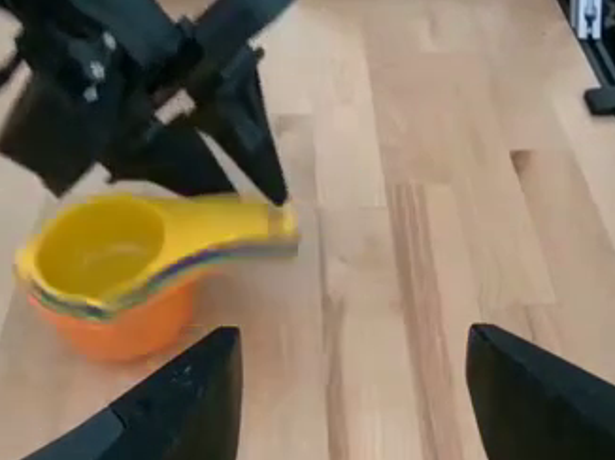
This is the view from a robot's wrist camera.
TCP lateral offset to the yellow handle @ <236, 227> (cm): 4.5 to the left
gripper tip distance to the yellow cup @ <102, 249> (cm): 25.6
the yellow handle @ <236, 227> along-axis distance ahead of gripper (cm): 20.6
